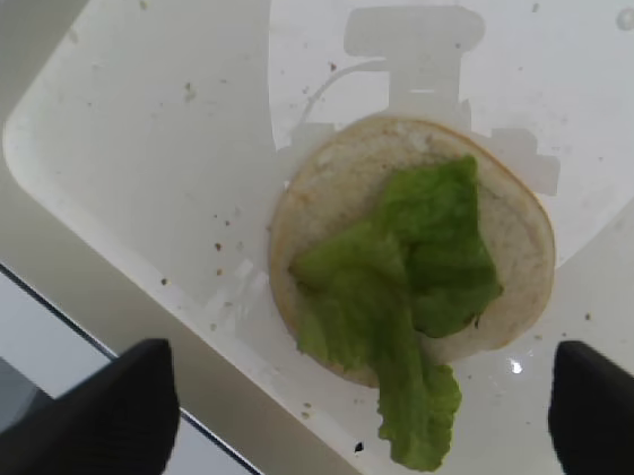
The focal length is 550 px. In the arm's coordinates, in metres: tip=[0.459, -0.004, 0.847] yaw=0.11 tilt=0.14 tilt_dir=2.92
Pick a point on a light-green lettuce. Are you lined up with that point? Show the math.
Light-green lettuce: at (394, 270)
Going straight down, the gripper lands at: (381, 301)
Offset right in the picture ≈ 0.003 m
Offset up in the picture ≈ 0.009 m
Picture right, in the arm's axes = (cos(yaw), sin(yaw)) = (cos(0.11), sin(0.11)) = (0.994, 0.110)
Picture up, in the arm's axes = (-sin(yaw), cos(yaw)) = (-0.110, 0.994)
Move = offset right · picture right + offset up · picture up = 0.003 · (0.994, 0.110) + 0.009 · (-0.110, 0.994) = (0.002, 0.009) m
Target = tip + move = (0.459, -0.004) + (0.002, 0.009) = (0.461, 0.005) m
Distance to move = √(0.002² + 0.009²) = 0.009 m
Lined up (within 0.02 m)? 0.009 < 0.02, so yes
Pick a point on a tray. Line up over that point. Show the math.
Tray: at (159, 123)
Going straight down, the gripper lands at: (381, 301)
Offset right in the picture ≈ -0.076 m
Offset up in the picture ≈ 0.044 m
Picture right, in the arm's axes = (cos(yaw), sin(yaw)) = (cos(0.11), sin(0.11)) = (0.994, 0.110)
Picture up, in the arm's axes = (-sin(yaw), cos(yaw)) = (-0.110, 0.994)
Move = offset right · picture right + offset up · picture up = -0.076 · (0.994, 0.110) + 0.044 · (-0.110, 0.994) = (-0.080, 0.035) m
Target = tip + move = (0.459, -0.004) + (-0.080, 0.035) = (0.379, 0.031) m
Distance to move = √((-0.080)² + 0.035²) = 0.087 m
Lined up already (within 0.02 m)? 0.087 ≥ 0.02, so no
